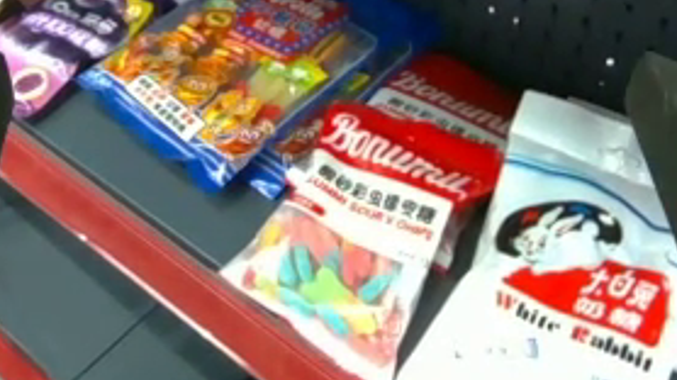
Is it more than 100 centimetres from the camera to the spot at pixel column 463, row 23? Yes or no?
no
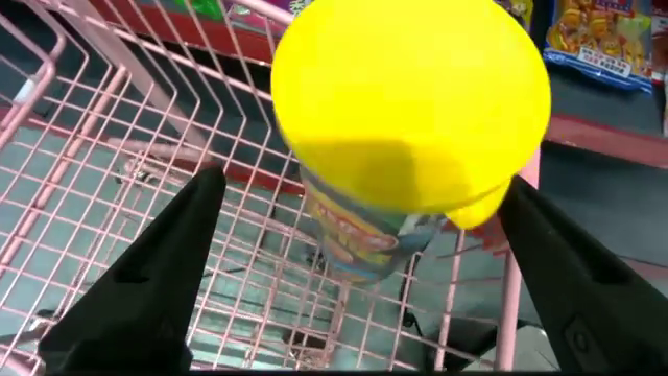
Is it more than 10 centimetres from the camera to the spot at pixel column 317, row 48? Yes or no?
no
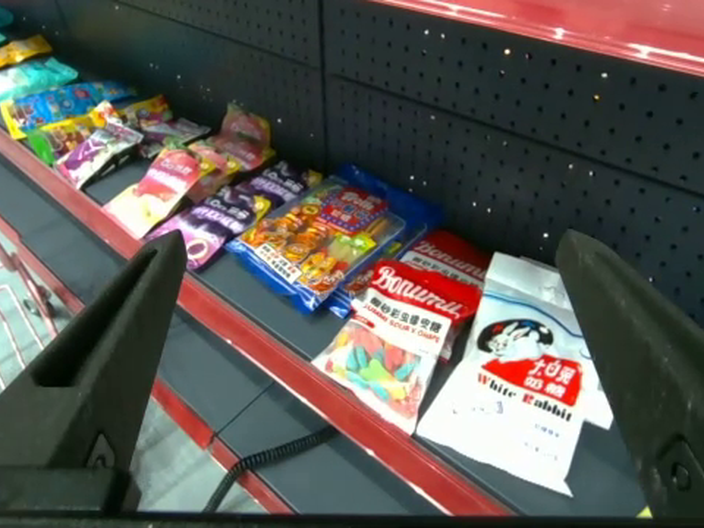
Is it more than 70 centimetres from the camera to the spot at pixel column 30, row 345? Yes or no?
yes
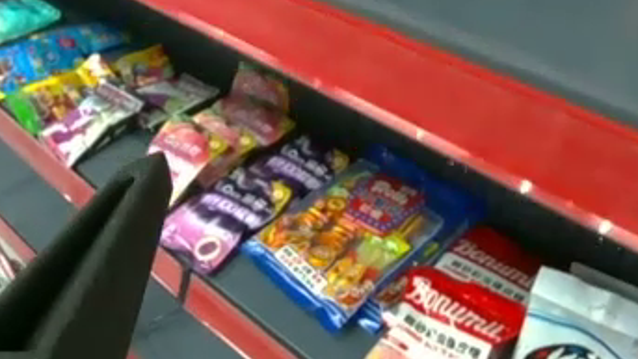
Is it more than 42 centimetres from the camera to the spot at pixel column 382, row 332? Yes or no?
yes
